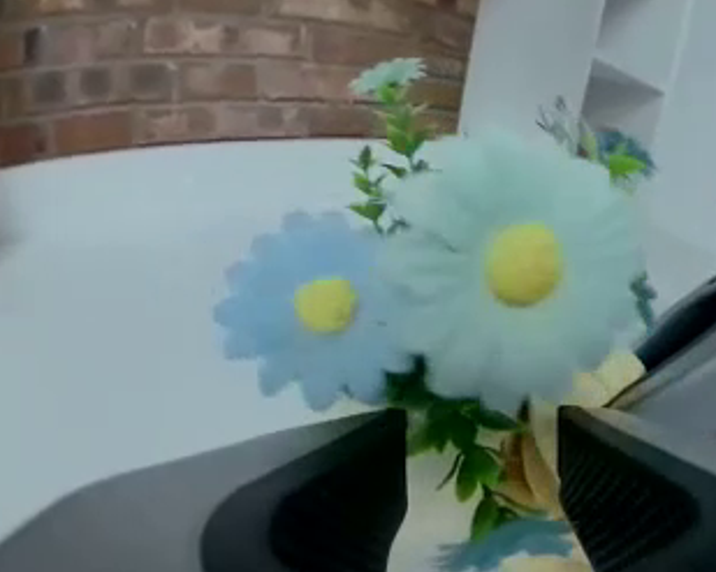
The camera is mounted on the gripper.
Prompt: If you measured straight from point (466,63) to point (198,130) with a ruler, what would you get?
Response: Best guess: 482 mm.

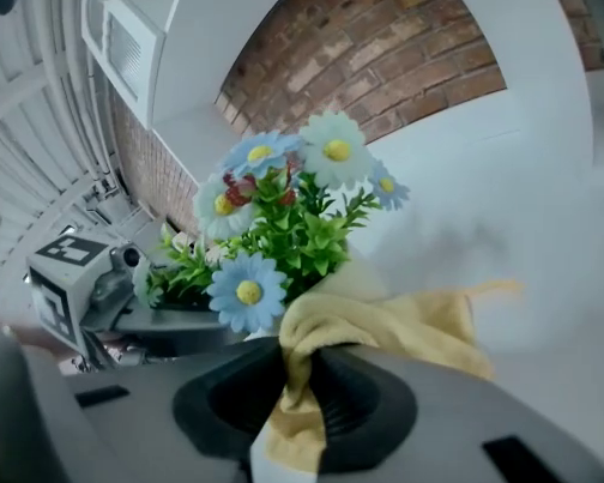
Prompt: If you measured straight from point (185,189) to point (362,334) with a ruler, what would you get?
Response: Best guess: 1615 mm.

